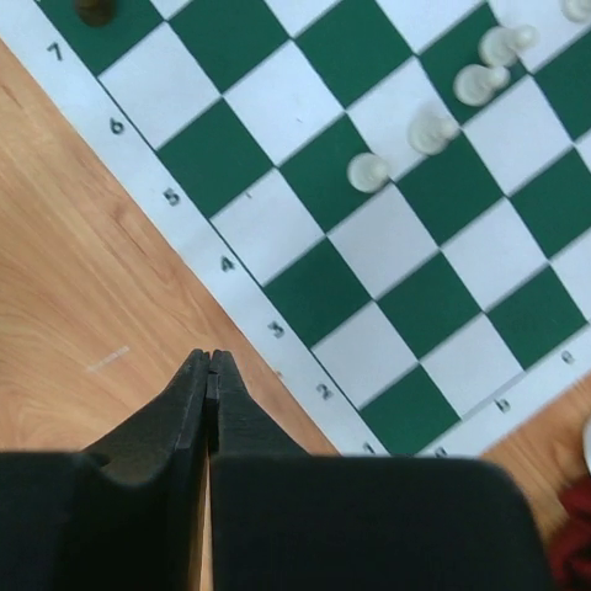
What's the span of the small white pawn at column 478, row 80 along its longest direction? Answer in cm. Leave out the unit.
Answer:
2.3
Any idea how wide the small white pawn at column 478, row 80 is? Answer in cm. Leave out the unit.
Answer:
1.6
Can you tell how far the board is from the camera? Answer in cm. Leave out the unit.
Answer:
24.0
